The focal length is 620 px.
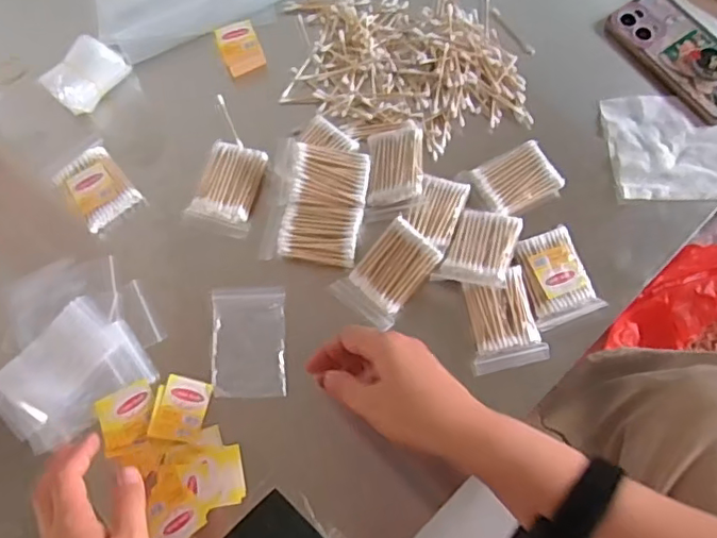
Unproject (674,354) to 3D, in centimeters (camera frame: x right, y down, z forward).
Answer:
(32.1, 8.7, 62.4)

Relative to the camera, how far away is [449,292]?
0.60 m

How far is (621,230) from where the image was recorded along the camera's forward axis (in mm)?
590

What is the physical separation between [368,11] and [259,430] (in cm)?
45.1

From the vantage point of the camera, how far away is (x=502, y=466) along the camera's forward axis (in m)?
0.36

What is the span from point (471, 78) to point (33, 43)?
1.823 feet

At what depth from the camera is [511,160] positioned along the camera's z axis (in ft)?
1.96

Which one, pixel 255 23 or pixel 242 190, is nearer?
pixel 242 190

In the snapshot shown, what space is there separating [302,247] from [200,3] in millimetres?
304

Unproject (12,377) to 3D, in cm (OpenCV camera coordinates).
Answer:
(-30.8, 9.7, 54.8)

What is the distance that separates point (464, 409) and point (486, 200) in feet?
0.86

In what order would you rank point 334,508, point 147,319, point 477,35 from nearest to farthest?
point 334,508 < point 147,319 < point 477,35

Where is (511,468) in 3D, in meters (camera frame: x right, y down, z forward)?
(0.088, 0.115, 0.356)

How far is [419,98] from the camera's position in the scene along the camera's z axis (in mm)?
628

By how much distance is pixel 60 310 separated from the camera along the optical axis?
0.57 metres

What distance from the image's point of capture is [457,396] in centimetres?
38.8

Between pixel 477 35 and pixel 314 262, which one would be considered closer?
pixel 314 262

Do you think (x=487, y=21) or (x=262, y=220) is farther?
(x=487, y=21)

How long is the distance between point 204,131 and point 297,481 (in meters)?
0.35

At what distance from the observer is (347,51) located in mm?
647

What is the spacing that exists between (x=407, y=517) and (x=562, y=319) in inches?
8.67

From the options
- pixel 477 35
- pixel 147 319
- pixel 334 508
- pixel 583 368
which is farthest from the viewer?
pixel 583 368

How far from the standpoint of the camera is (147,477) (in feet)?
1.73
